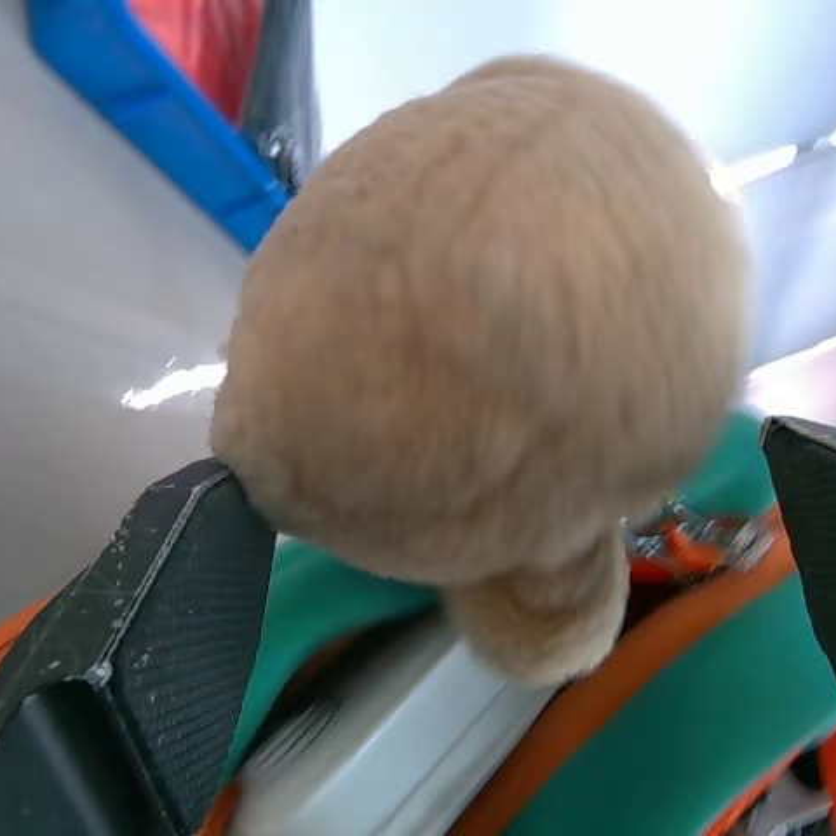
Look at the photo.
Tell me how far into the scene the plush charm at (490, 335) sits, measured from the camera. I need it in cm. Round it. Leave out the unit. 8
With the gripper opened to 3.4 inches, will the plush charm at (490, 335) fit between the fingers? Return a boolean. true
